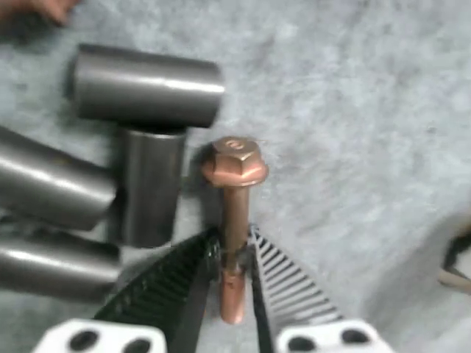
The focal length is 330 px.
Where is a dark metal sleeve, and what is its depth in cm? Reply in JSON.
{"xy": [125, 86], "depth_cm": 8.0}
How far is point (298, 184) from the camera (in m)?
0.13
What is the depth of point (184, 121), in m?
0.09
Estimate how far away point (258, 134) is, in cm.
11.1
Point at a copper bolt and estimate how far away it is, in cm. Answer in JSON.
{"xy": [236, 167], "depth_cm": 9.5}
